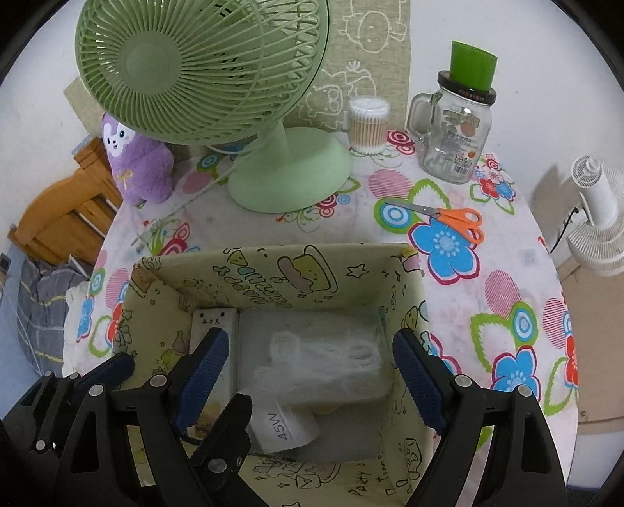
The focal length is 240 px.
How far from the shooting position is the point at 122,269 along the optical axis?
282mm

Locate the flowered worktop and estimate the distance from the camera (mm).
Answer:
(487, 296), 197 mm

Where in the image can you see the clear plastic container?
(320,366)

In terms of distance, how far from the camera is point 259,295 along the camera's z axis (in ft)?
0.579

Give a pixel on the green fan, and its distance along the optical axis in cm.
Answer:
(218, 77), 10.6 cm

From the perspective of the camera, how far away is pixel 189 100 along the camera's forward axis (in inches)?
4.69

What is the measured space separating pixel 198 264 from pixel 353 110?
0.878 ft

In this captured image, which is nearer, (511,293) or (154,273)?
(154,273)

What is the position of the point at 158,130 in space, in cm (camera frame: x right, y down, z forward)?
(-12.5, -11.3, 14.5)

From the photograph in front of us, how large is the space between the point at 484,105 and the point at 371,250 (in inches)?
8.83

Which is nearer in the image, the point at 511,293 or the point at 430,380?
the point at 430,380

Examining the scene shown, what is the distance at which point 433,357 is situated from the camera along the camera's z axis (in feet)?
0.276

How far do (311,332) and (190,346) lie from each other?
4.31 inches

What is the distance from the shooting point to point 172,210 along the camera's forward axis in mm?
317

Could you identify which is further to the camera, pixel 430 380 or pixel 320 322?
pixel 320 322

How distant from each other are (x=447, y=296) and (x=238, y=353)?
20.2 centimetres

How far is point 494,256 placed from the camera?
0.215 meters

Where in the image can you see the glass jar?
[456, 136]

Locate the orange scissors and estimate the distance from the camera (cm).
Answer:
(447, 218), 24.6 cm

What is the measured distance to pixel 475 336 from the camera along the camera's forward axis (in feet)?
0.597

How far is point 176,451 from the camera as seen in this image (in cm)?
4.2

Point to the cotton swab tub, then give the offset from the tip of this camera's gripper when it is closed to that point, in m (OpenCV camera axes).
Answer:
(367, 122), offset (0.074, -0.225, 0.137)

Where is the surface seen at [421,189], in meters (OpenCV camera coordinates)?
(0.141, -0.099, 0.271)
